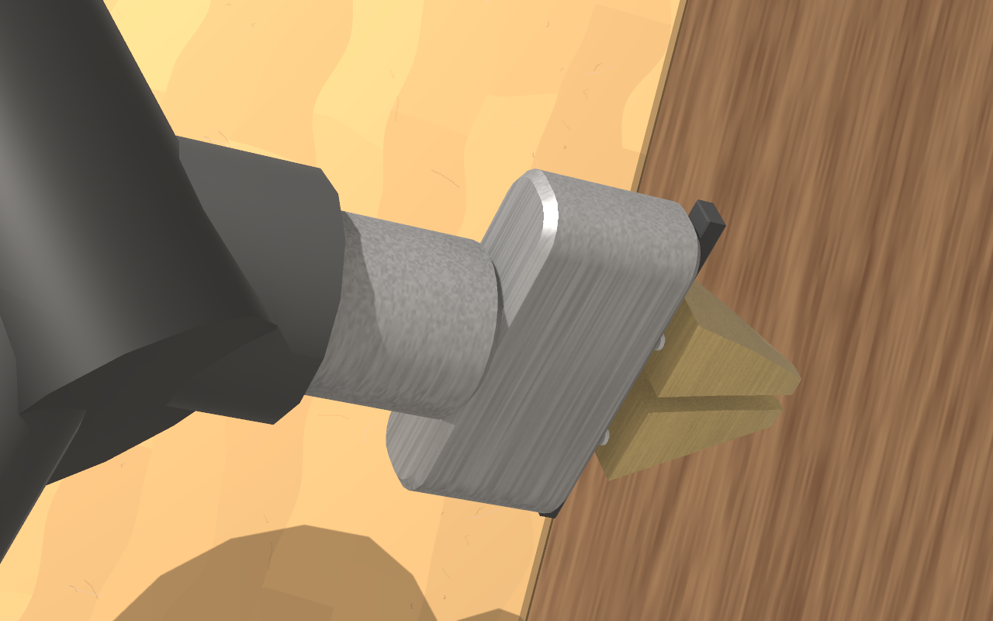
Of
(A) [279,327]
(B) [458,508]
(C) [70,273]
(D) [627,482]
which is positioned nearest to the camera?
(C) [70,273]

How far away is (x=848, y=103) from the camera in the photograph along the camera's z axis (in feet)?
5.956

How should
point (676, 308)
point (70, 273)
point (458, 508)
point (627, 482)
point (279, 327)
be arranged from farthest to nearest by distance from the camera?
point (627, 482) > point (458, 508) > point (676, 308) > point (279, 327) > point (70, 273)

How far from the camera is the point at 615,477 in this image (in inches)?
29.94

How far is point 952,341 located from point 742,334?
1.044 metres

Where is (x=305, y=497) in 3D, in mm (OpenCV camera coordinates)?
(-60, 58, 864)

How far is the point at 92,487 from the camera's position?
0.865m

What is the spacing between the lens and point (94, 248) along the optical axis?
63.4 centimetres

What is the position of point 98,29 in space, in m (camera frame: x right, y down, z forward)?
(-0.096, -0.068, 0.669)

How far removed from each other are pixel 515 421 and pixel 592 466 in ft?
3.364

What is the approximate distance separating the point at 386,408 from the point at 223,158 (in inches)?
3.26

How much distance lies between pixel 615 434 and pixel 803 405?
102.1cm

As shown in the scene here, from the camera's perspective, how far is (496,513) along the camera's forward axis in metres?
0.863

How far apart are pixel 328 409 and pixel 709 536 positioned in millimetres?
905

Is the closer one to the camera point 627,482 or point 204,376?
point 204,376

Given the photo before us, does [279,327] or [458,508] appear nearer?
[279,327]

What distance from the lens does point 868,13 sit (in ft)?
6.003

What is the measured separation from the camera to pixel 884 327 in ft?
5.839

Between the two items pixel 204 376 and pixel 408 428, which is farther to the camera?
pixel 408 428

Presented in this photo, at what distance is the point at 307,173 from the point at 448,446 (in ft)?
0.290

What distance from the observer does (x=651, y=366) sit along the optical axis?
75.1 cm

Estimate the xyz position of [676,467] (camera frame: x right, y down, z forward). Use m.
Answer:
(0.115, 0.100, 1.759)

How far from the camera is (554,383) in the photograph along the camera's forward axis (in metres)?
0.734
